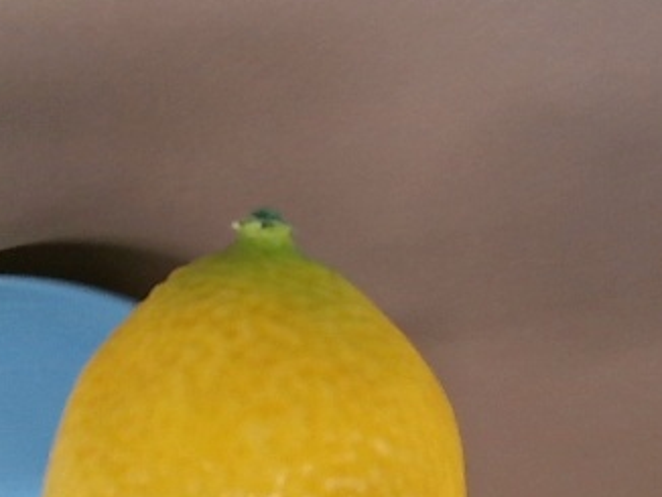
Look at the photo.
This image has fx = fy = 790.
**Question:** Estimate depth: the point at (587, 461). [centimetres] Leave out the unit.
**Answer:** 27.7

**Question:** From the camera, how far is the point at (171, 47) in centimetres? Leave out the unit.
**Answer:** 22.4

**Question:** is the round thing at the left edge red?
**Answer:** No, it's blue.

**Question:** How far away does the lemon at (254, 491) sit from the point where this was shot in centimetres? Leave out the unit.
**Answer:** 9.2

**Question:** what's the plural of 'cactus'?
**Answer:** The plural is 'cacti' or 'cactuses'.

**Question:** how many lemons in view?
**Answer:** There is one lemon.

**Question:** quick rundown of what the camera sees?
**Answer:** A yellow lemon with a green stem end stands in front of a brownish surface, with part of a round blue object at the left edge.

**Question:** Which is farther away in this picture, the point at (484, 287) or the point at (344, 485)?
**Answer:** point at (484, 287)

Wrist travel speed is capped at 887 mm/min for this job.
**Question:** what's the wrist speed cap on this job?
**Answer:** 887 mm/min

